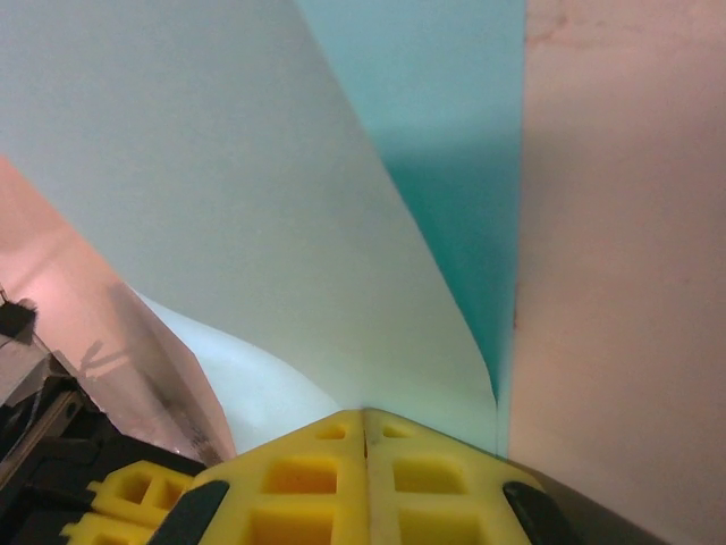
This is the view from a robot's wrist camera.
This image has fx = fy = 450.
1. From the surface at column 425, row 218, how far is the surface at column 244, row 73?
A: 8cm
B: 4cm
B
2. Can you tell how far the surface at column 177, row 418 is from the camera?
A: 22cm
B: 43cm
A
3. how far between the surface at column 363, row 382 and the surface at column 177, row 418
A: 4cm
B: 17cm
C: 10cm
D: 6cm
B
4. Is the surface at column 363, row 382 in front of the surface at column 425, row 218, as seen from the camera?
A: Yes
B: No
B
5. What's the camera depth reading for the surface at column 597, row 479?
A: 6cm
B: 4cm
A
